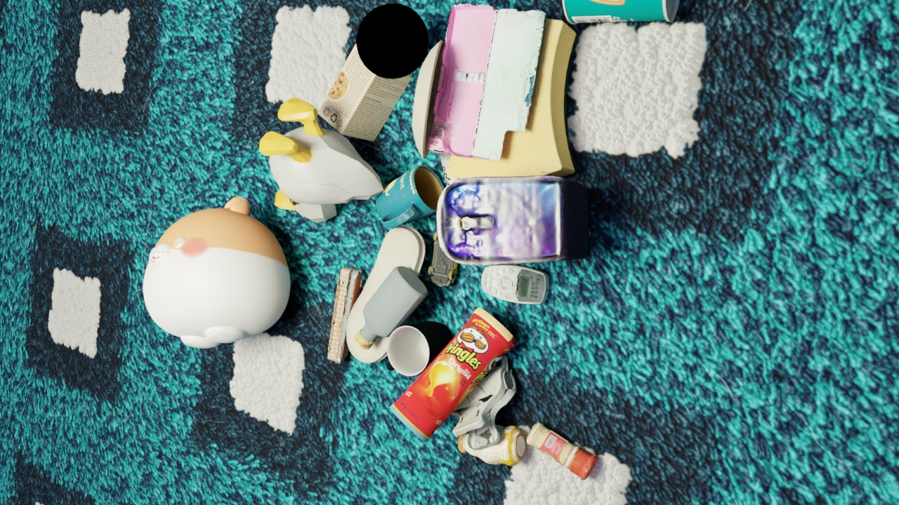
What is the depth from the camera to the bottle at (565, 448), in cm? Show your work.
Edge pixels: (529, 433), (592, 469)
Actual size parallel to the image plane ≈ 11.5 cm
Apparent size = √((592 - 529)² + (469 - 433)²) = 73 px
Focal length ≈ 640 px
Distance = focal length · actual size / apparent size = 640 · 11.5 / 73 = 100.8 cm
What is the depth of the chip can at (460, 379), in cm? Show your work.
Edge pixels: (500, 322), (405, 424)
Actual size parallel to the image plane ≈ 22.3 cm
Apparent size = √((500 - 405)² + (424 - 322)²) = 139 px
Distance = focal length · actual size / apparent size = 640 · 22.3 / 139 = 102.7 cm
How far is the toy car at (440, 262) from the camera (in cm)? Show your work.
Edge pixels: (437, 233), (446, 286)
Actual size parallel to the image plane ≈ 9.4 cm
Apparent size = √((446 - 437)² + (286 - 233)²) = 54 px
Distance = focal length · actual size / apparent size = 640 · 9.4 / 54 = 111.4 cm
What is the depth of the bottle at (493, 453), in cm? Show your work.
Edge pixels: (459, 450), (525, 438)
Actual size parallel to the image plane ≈ 11.0 cm
Apparent size = √((525 - 459)² + (450 - 438)²) = 67 px
Distance = focal length · actual size / apparent size = 640 · 11.0 / 67 = 105.1 cm
